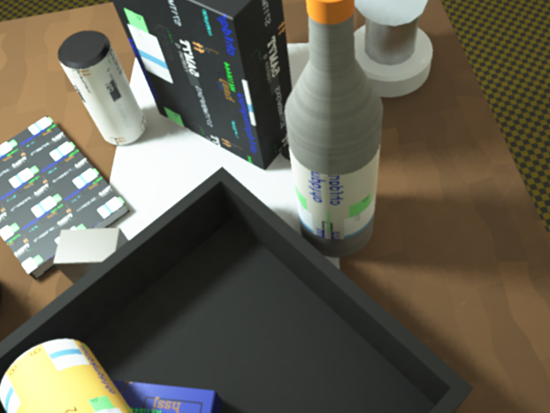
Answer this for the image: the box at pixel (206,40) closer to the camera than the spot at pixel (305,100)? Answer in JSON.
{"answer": false}
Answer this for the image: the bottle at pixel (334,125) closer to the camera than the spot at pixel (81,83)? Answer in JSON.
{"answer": true}
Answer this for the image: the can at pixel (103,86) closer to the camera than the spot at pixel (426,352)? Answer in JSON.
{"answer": false}
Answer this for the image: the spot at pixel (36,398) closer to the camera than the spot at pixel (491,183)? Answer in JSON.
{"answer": true}
